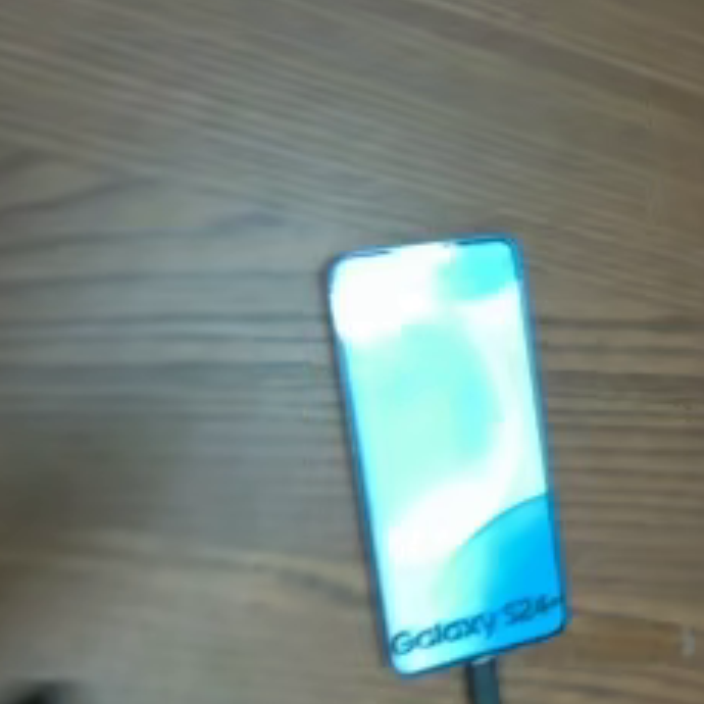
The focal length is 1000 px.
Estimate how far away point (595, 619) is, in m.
0.41
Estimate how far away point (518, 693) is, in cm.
39.6
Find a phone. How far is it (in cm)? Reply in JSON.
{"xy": [426, 298], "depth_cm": 36.8}
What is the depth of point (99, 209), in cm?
33.2
